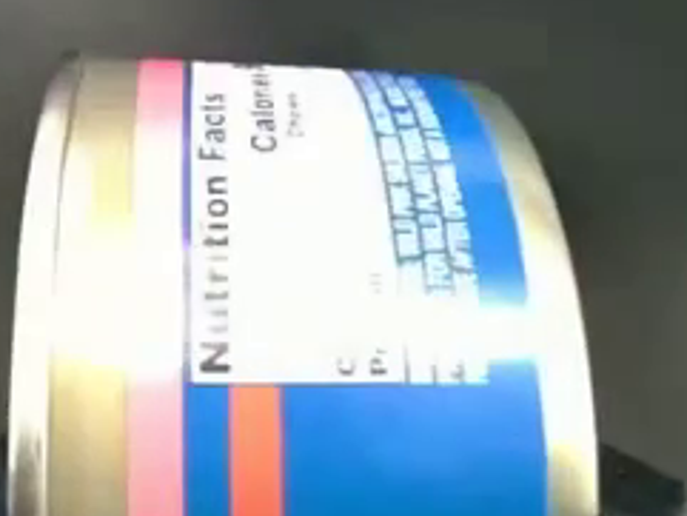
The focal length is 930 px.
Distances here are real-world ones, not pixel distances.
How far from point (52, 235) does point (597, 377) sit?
0.116 meters

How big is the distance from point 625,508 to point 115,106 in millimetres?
56

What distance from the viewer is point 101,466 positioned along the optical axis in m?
0.070

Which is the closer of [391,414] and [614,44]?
[391,414]

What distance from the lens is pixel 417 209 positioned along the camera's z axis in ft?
0.279

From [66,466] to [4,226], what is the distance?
94 mm

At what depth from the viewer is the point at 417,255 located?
0.270 feet

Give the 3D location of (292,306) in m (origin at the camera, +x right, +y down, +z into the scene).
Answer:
(-0.004, 0.004, 0.077)

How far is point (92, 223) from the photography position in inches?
3.05

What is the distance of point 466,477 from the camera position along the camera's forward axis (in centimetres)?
7.7

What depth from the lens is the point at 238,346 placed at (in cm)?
7.5

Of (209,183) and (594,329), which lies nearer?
(209,183)

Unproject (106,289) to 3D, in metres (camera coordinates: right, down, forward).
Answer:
(-0.020, 0.003, 0.075)

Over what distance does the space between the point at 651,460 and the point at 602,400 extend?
1.4 centimetres

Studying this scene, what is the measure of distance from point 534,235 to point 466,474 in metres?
0.024

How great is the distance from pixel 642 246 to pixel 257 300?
10.3 centimetres

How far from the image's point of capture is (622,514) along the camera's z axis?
77mm

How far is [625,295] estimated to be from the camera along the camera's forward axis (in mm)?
165

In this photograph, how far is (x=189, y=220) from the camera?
79 millimetres

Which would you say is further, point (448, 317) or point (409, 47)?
point (409, 47)

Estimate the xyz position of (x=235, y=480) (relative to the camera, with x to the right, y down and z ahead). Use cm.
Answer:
(-0.9, 1.7, 7.2)
